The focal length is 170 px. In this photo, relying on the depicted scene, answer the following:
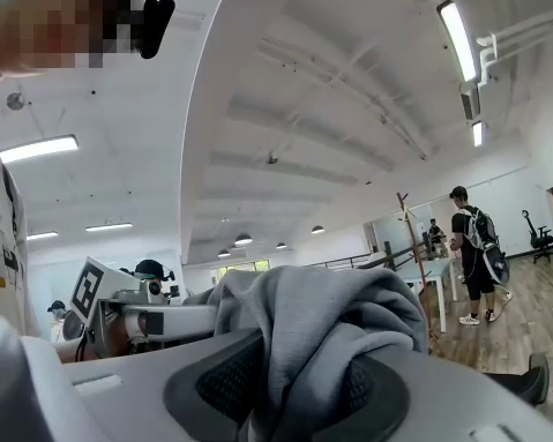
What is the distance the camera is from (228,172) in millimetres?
4104

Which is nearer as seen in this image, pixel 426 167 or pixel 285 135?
pixel 285 135

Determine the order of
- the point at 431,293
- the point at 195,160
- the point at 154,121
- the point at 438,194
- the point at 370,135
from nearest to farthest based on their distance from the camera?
the point at 195,160 < the point at 154,121 < the point at 431,293 < the point at 370,135 < the point at 438,194

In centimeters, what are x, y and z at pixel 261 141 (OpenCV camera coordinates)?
(-31.4, -162.5, 344.9)

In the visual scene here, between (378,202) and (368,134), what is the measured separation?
10.761 ft

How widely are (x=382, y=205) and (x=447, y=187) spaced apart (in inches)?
92.49

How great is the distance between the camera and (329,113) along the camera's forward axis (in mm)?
2914

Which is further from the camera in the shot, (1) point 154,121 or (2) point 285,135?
(2) point 285,135

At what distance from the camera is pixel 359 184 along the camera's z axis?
21.129ft

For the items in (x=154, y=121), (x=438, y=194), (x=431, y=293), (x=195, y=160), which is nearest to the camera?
(x=195, y=160)

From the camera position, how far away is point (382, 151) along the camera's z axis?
4360mm

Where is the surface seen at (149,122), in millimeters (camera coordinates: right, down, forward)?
(-2023, -1601, 2323)

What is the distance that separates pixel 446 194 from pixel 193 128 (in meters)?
6.322

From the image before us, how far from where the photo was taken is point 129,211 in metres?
4.362

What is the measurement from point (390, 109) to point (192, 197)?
141.61 inches

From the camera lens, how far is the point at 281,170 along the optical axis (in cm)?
449.3

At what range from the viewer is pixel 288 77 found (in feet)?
6.977

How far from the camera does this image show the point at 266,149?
12.231ft

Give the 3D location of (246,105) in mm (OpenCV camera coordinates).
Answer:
(-485, -1824, 2530)

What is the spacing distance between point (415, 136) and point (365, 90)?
2.349m

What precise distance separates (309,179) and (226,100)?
465.9cm

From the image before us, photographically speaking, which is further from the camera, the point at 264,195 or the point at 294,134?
the point at 264,195

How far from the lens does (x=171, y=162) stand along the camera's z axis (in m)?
3.306
